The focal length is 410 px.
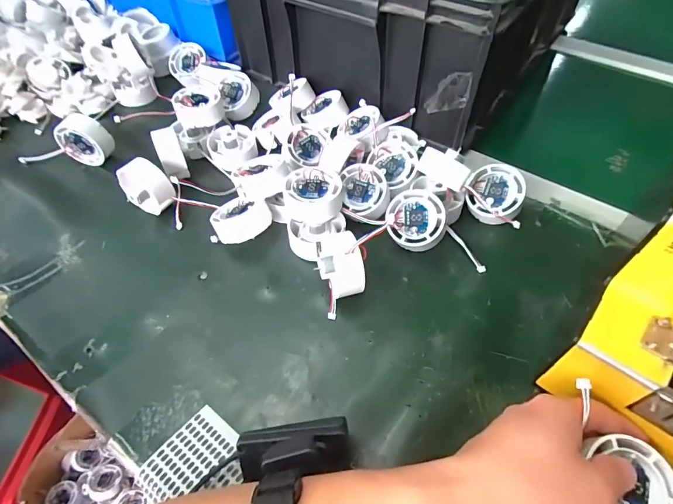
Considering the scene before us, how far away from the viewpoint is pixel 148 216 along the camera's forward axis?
42.9cm

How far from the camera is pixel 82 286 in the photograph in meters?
0.387

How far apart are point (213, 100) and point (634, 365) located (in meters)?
0.462

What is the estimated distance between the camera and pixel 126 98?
1.809 ft

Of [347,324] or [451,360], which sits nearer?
[451,360]

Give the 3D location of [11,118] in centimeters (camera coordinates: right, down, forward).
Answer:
(-43.1, -17.8, 53.9)

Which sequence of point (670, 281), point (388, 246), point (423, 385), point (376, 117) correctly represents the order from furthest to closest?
1. point (376, 117)
2. point (388, 246)
3. point (423, 385)
4. point (670, 281)

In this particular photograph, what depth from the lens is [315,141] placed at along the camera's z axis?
450 millimetres

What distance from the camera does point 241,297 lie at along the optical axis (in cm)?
36.8

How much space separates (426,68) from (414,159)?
10.0cm

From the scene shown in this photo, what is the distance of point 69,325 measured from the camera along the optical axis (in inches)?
13.89

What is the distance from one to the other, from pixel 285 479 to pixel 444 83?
15.03 inches

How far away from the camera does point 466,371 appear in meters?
0.312

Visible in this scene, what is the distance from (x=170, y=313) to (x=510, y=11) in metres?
0.402

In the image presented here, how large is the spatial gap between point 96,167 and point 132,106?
124 millimetres

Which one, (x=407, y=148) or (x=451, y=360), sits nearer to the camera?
(x=451, y=360)

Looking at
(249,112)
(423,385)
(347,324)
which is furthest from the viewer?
(249,112)

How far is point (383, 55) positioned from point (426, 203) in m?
0.174

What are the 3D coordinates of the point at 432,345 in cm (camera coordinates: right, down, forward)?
(7.7, 7.5, 32.6)

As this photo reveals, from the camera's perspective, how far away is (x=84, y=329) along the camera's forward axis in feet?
1.160

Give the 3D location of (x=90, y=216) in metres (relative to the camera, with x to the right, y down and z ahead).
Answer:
(-0.263, -0.038, 0.433)

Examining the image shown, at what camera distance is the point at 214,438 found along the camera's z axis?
0.292 m

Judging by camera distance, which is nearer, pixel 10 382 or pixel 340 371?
pixel 340 371
